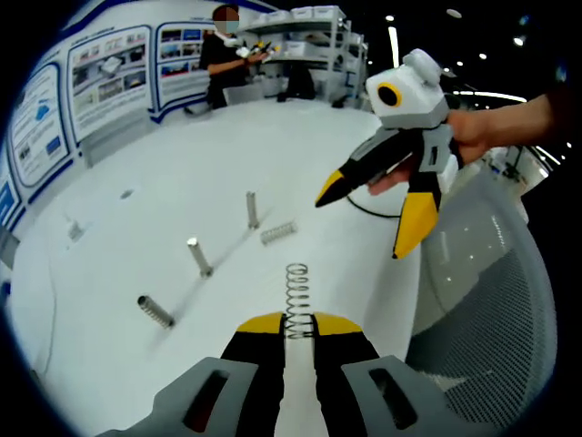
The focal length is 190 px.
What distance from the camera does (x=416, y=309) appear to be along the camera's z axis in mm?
187

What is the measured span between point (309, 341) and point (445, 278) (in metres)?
0.225

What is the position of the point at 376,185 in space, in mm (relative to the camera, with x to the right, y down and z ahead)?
(97, -44, 209)

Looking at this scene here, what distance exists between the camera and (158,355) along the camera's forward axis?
12.8cm

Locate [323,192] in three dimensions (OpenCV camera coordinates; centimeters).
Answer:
(3.2, -3.4, 21.1)

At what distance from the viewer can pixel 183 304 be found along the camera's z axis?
18.0 cm

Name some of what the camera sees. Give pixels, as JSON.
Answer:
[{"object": "small coil spring", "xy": [297, 295]}]

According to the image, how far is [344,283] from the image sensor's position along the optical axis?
21.7 cm

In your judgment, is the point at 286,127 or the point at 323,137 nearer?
the point at 323,137

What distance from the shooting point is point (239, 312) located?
183mm

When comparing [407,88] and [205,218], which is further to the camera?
[205,218]

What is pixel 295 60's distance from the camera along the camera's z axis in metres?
1.698

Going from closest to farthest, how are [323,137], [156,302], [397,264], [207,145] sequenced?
[156,302] < [397,264] < [207,145] < [323,137]

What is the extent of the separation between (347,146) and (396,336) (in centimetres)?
54.8

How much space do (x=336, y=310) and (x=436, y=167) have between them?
170mm

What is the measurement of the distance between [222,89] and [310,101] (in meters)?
0.723

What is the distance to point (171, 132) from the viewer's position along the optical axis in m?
0.684

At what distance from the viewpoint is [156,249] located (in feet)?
0.754
